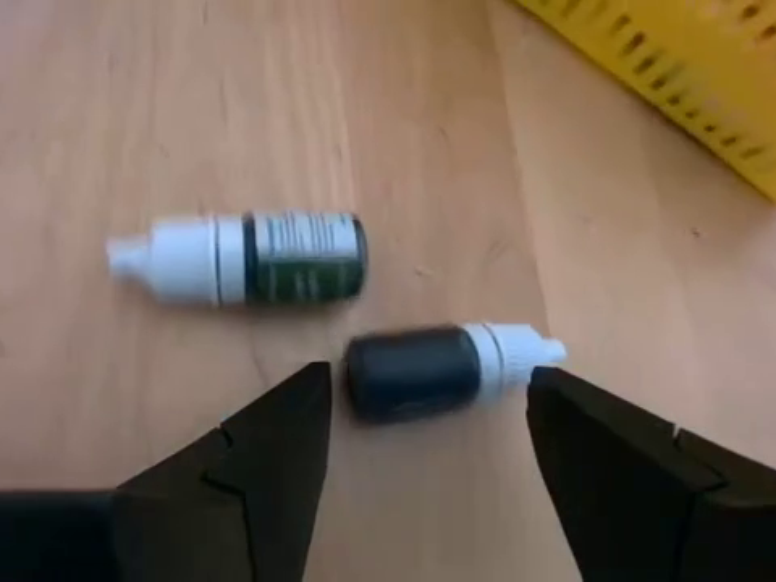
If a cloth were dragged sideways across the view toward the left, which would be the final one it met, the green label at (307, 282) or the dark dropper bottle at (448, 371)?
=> the green label
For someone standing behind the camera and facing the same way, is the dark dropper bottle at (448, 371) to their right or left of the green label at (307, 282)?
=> right
